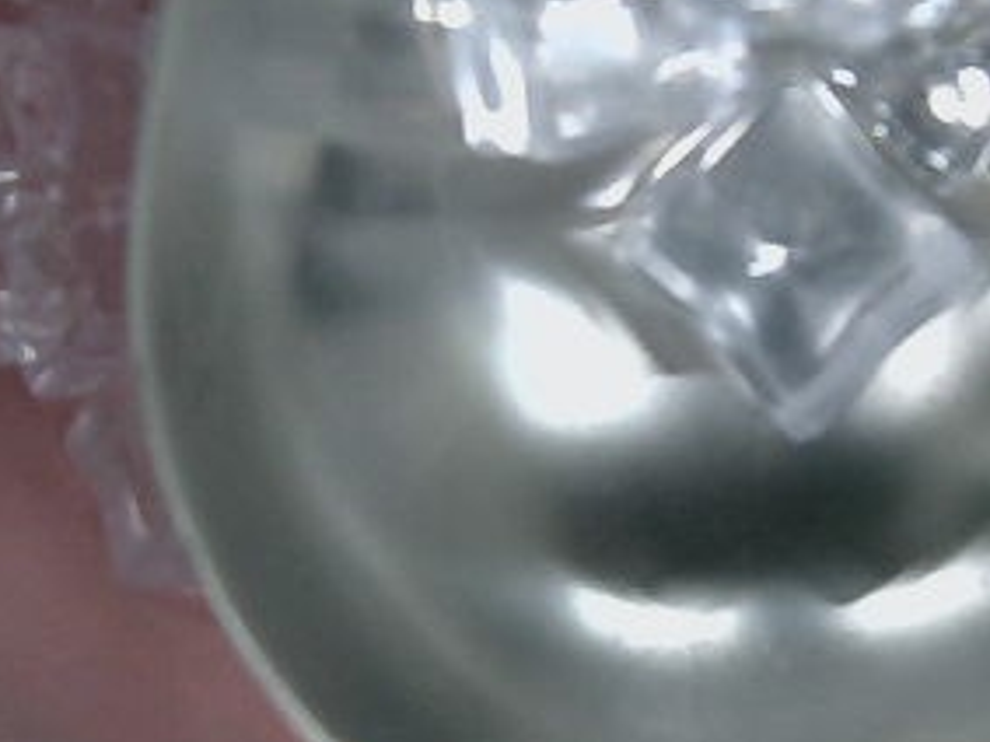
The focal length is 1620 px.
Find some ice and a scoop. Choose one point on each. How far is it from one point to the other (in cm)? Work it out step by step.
Ice: at (778, 229), depth ≈ 16.3 cm
Scoop: at (879, 694), depth ≈ 14.7 cm
Difference in the image plane ≈ 4.5 cm
Depth difference = 16.3 - 14.7 = 1.6 cm
Total distance = sqrt(difference in the image plane^2 + depth difference^2) = sqrt(4.5^2 + 1.6^2) = 4.8 cm
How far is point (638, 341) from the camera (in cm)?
16.1
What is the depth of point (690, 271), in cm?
16.1
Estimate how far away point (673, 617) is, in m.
0.153
